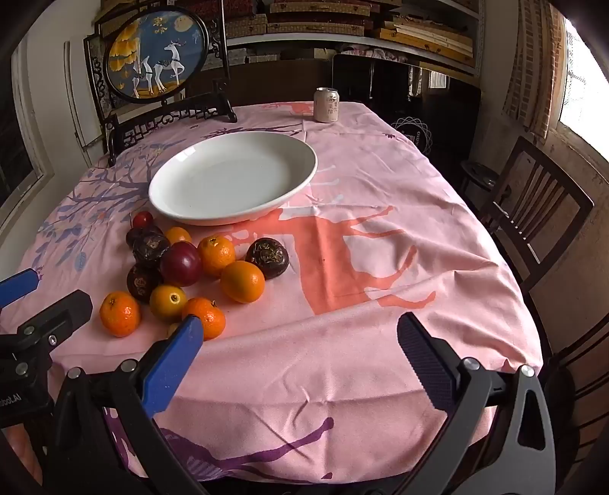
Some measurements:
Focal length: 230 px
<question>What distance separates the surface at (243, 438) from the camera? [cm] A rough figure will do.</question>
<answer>12cm.</answer>
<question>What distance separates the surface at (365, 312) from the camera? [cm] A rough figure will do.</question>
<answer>18cm.</answer>
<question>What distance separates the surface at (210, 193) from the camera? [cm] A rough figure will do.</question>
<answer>31cm.</answer>
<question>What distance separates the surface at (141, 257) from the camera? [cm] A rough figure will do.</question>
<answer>18cm.</answer>
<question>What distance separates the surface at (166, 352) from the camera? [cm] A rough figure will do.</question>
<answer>7cm.</answer>
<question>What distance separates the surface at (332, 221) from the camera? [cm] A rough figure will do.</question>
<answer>27cm.</answer>
